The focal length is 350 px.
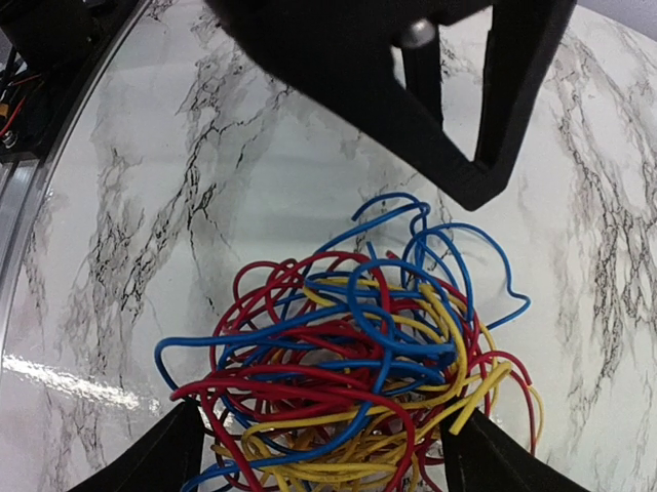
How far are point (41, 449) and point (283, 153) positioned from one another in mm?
187

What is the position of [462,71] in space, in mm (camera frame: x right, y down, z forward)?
(89, -107, 191)

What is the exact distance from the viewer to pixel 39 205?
0.157 m

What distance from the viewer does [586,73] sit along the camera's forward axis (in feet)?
0.662

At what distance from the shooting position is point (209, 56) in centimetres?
19.7

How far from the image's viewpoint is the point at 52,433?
11.2cm

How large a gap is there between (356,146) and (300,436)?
0.129 m

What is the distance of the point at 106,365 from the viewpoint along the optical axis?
126 mm

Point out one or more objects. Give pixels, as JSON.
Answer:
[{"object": "cables", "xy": [339, 349]}]

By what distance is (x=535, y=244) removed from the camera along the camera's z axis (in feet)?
0.483

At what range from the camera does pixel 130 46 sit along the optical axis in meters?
0.208

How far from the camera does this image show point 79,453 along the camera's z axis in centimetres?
11.0

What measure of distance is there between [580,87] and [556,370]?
0.203 meters

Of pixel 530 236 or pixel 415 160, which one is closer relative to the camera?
pixel 415 160

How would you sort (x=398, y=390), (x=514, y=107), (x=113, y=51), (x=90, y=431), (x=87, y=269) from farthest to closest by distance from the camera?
(x=113, y=51)
(x=87, y=269)
(x=90, y=431)
(x=398, y=390)
(x=514, y=107)

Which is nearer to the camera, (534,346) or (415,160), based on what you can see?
(415,160)

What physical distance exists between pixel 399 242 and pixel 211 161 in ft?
0.316

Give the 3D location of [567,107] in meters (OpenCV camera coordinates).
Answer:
(0.165, -0.091, 0.184)
